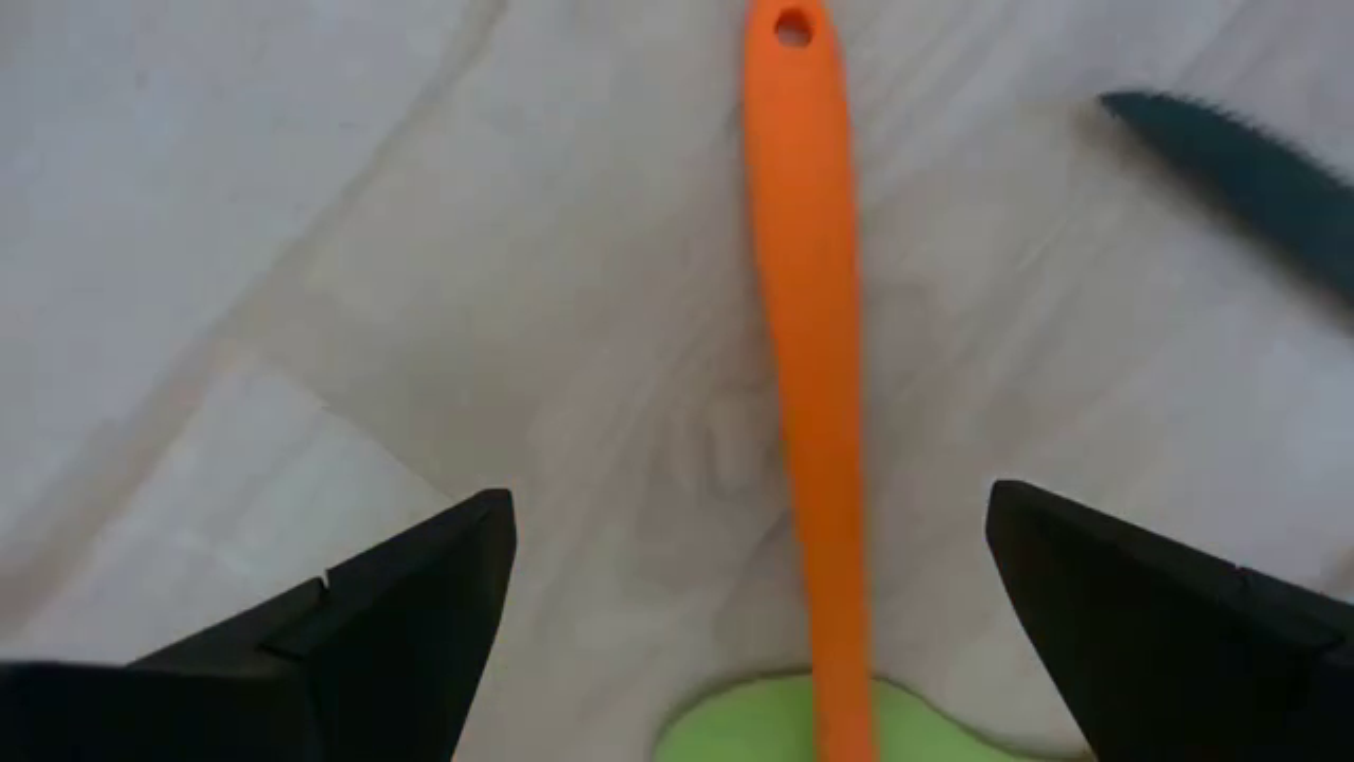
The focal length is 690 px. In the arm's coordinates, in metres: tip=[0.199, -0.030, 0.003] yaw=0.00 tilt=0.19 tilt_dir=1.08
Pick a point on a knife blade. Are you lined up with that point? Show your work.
Knife blade: pixel (1240, 157)
Spot straight below the gripper: (730, 476)
Error right in the picture ≈ 0.087 m
Error up in the picture ≈ 0.057 m
Picture right, in the arm's axes = (cos(yaw), sin(yaw)) = (cos(0.00), sin(0.00)) = (1.000, 0.000)
Picture up, in the arm's axes = (-sin(yaw), cos(yaw)) = (0.000, 1.000)
Move = error right · picture right + error up · picture up = 0.087 · (1.000, 0.000) + 0.057 · (0.000, 1.000) = (0.087, 0.057) m
Goal = tip + move = (0.199, -0.030) + (0.087, 0.057) = (0.286, 0.027) m
Distance to move = √(0.087² + 0.057²) = 0.104 m
Lined up (within 0.02 m)? 0.104 ≥ 0.02, so no
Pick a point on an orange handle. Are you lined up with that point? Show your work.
Orange handle: pixel (815, 363)
Spot straight below the gripper: (730, 476)
Error right in the picture ≈ 0.013 m
Error up in the picture ≈ 0.023 m
Picture right, in the arm's axes = (cos(yaw), sin(yaw)) = (cos(0.00), sin(0.00)) = (1.000, 0.000)
Picture up, in the arm's axes = (-sin(yaw), cos(yaw)) = (0.000, 1.000)
Move = error right · picture right + error up · picture up = 0.013 · (1.000, 0.000) + 0.023 · (0.000, 1.000) = (0.013, 0.023) m
Goal = tip + move = (0.199, -0.030) + (0.013, 0.023) = (0.212, -0.007) m
Distance to move = √(0.013² + 0.023²) = 0.026 m
Lined up (within 0.02 m)? 0.026 ≥ 0.02, so no
